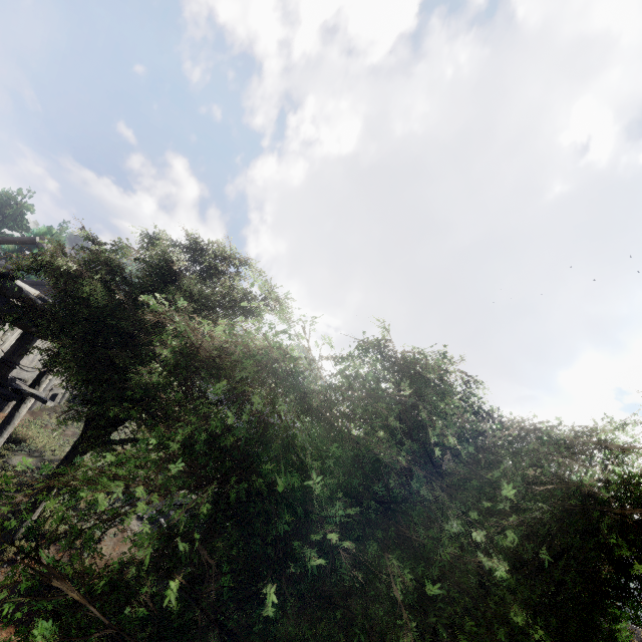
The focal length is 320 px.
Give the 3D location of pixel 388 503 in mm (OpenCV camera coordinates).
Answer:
(436, 1172, 2066)

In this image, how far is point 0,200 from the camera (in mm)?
30016

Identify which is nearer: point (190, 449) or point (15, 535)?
point (190, 449)

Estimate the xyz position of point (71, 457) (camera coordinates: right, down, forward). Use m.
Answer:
(-6.52, 3.58, 8.39)

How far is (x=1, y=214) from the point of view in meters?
30.2

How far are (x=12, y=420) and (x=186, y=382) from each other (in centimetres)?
1309

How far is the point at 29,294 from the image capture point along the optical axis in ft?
35.5

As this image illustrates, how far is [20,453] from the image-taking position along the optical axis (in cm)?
1195

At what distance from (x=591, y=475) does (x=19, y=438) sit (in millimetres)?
18064

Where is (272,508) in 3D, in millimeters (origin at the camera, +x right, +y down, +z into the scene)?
(-230, 885, 1519)

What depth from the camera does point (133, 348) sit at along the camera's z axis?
801cm

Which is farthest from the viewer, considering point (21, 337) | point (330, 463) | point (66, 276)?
point (21, 337)

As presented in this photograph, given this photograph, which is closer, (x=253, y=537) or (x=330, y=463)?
(x=253, y=537)

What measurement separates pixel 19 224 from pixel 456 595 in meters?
43.7

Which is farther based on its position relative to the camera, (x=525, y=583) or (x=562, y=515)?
(x=562, y=515)

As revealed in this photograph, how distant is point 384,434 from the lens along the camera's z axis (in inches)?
128

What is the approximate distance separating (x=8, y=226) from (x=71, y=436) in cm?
2804

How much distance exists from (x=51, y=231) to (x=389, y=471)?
3384cm

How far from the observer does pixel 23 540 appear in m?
8.01

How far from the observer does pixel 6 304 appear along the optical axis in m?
8.27

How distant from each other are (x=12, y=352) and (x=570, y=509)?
45.6 ft

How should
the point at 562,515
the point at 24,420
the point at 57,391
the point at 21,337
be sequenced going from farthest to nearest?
1. the point at 57,391
2. the point at 24,420
3. the point at 21,337
4. the point at 562,515

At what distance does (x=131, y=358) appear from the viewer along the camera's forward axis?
24.8ft
